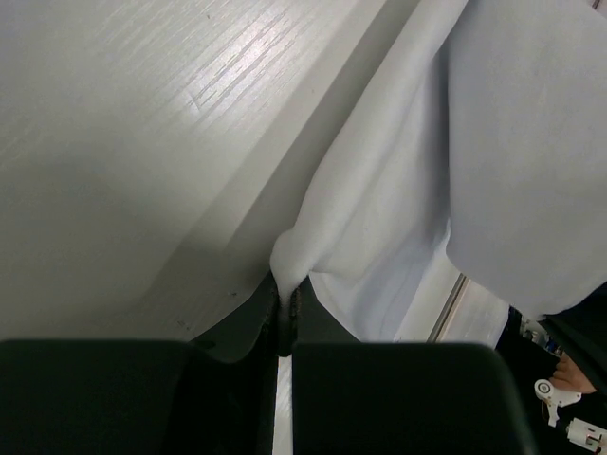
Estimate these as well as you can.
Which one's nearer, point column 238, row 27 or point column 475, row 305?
point column 238, row 27

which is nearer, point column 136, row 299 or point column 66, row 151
point column 66, row 151

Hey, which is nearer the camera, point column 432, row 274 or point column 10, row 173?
point column 10, row 173

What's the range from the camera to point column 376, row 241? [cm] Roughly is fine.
21

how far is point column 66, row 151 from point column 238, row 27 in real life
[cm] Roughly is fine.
6

